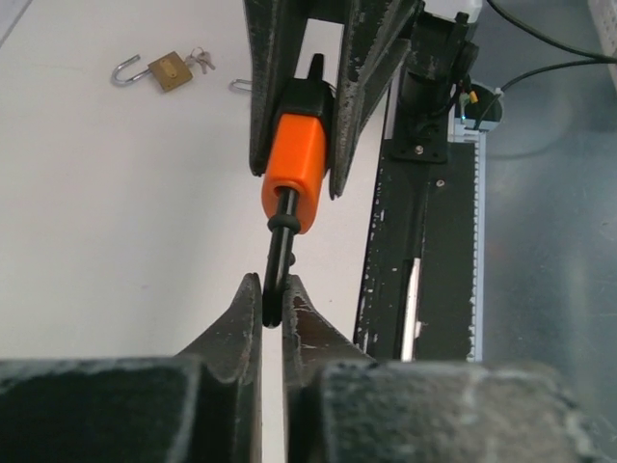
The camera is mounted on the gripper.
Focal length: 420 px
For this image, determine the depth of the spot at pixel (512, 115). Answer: 57.4 centimeters
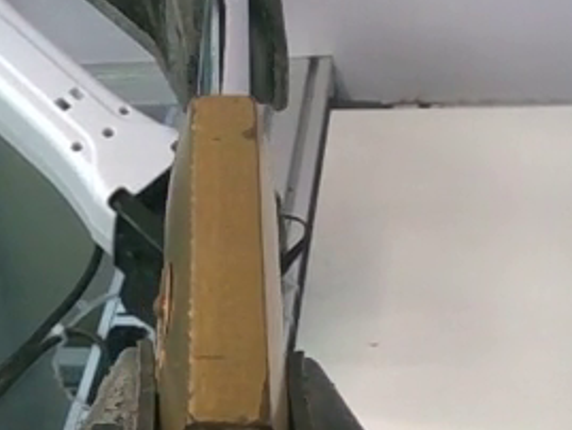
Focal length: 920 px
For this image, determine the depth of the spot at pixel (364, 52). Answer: 77.9 centimeters
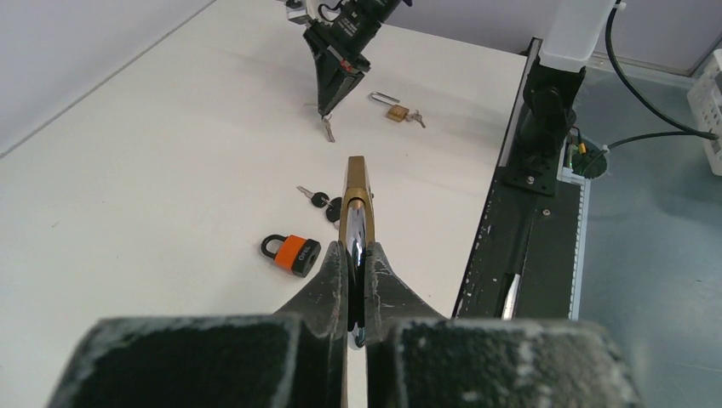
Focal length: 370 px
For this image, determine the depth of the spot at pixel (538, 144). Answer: 52.8 centimeters
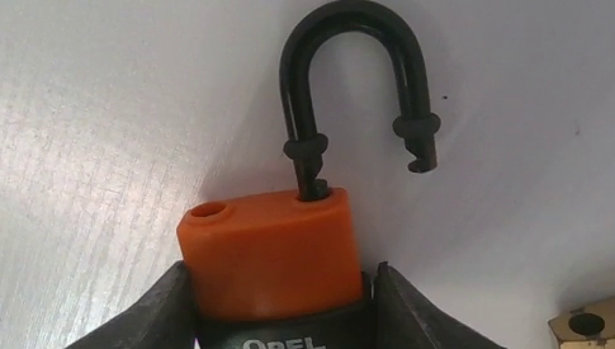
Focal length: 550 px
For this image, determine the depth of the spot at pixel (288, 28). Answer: 12.5 centimeters
